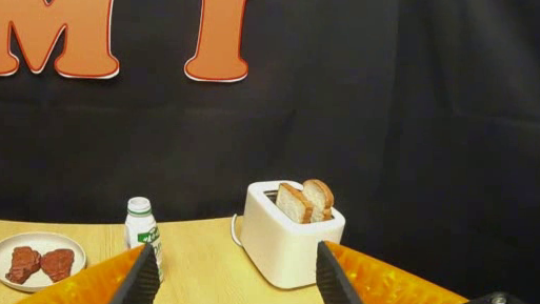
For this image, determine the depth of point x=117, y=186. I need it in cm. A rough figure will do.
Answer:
80 centimetres.
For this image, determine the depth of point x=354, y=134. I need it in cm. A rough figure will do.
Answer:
101 centimetres.
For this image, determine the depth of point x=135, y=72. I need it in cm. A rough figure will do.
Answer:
72 centimetres.
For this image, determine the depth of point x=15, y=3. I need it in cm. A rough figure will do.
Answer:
53 centimetres.
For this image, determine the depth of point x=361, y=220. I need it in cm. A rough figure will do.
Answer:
114 centimetres.
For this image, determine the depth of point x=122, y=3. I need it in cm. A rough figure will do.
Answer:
64 centimetres.
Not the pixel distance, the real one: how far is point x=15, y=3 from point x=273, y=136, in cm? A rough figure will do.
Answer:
77 centimetres.
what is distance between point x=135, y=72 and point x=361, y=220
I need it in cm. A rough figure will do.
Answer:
90 centimetres.
